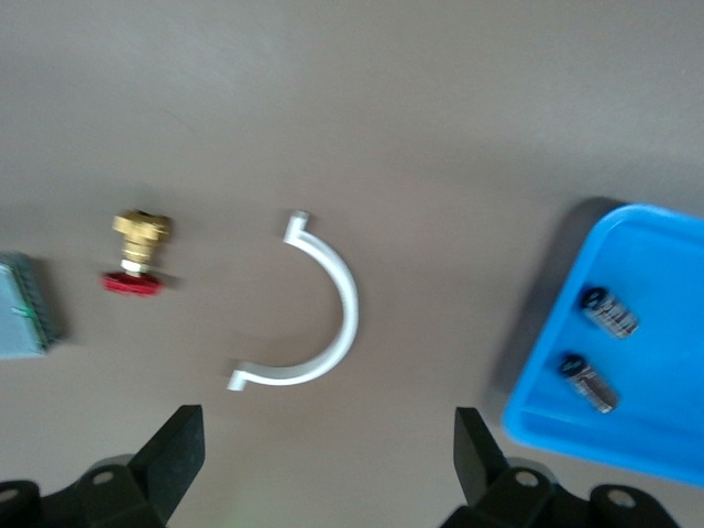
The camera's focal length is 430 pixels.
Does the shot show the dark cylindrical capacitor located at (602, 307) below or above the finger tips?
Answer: Above.
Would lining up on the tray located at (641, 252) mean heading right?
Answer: Yes.
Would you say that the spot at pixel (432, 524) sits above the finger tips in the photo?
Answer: No.
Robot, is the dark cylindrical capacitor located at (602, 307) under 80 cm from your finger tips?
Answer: Yes.
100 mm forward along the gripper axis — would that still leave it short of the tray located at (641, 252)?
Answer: Yes.
